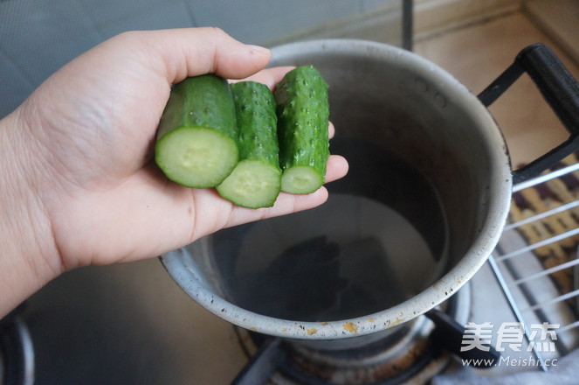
Q: how wide would u say the pot rim is
A: approx. 17.8cm
Q: What depth does the camera see the pot rim at?
A: approx. 29.3cm
